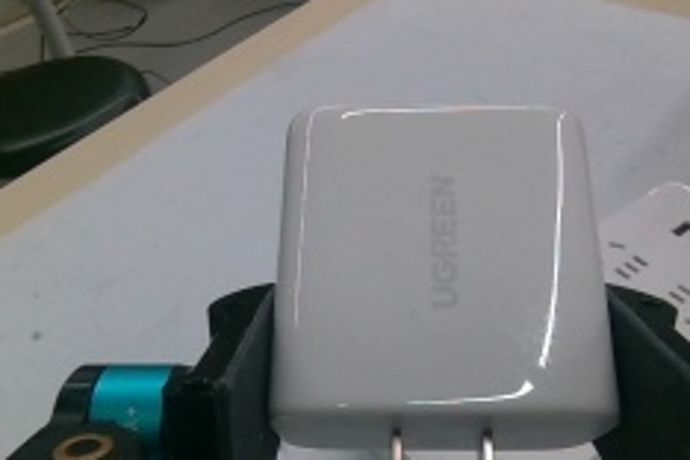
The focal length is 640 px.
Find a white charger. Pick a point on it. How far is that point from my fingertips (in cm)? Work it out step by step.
Where the fingertips would meet: pixel (432, 369), depth ≈ 11.4 cm
White charger: pixel (443, 340), depth ≈ 9.1 cm
Ahead = object depth − fingertip depth = 9.1 − 11.4 = -2.3 cm
Right of the fingertips ≈ 0.0 cm
Down from the fingertips ≈ -0.6 cm
Distance = √(ahead² + right² + down²) = √((-2.3)² + 0.0² + (-0.6)²) = 2.4 cm
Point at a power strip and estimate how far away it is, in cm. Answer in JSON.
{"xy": [688, 252], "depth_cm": 30.5}
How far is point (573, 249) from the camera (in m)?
0.096
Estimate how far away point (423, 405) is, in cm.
8.8
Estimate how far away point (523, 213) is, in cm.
9.8
